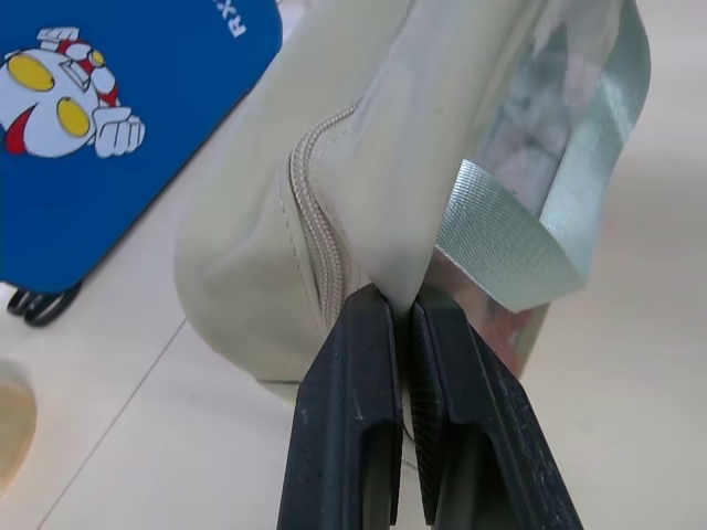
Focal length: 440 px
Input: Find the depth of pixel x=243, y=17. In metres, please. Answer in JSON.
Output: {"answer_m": 0.409}
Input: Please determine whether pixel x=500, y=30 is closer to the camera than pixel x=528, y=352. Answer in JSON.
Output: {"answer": true}
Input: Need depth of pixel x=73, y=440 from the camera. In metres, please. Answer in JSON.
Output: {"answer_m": 0.270}
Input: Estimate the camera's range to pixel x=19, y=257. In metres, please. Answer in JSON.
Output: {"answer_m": 0.301}
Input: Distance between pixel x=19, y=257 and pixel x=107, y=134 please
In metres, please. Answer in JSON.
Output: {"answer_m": 0.110}
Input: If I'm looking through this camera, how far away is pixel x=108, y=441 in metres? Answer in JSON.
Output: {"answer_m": 0.260}
